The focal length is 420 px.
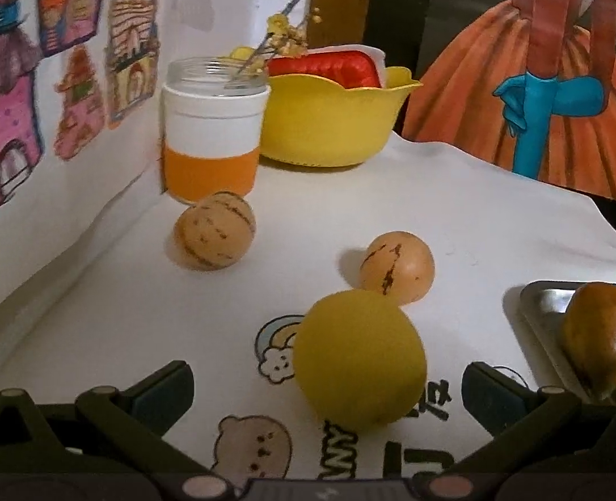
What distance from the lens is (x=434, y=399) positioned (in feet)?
0.636

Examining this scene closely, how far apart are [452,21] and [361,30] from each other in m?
0.275

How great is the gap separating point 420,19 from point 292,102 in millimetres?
475

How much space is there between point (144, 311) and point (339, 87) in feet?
0.750

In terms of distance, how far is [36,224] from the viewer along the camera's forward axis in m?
0.173

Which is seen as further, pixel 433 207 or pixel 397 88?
pixel 433 207

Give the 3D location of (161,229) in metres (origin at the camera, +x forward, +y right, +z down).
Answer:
(0.292, -0.106, -0.016)

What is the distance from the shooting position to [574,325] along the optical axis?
20.6 cm

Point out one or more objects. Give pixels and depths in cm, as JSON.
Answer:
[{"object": "mango", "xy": [602, 337], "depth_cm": 18.7}, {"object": "table", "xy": [437, 209], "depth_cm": 38.3}]

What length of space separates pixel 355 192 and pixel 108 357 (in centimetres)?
27.0

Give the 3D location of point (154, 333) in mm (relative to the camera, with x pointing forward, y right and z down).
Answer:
(208, -81, 43)

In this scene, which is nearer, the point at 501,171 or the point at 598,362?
the point at 598,362

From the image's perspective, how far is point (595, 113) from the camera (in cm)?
68.9

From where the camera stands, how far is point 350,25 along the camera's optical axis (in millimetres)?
493

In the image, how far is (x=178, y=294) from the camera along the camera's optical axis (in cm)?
23.8

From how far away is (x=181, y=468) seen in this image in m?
0.065

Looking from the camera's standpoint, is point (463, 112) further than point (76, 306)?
Yes

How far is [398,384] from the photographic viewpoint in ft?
0.503
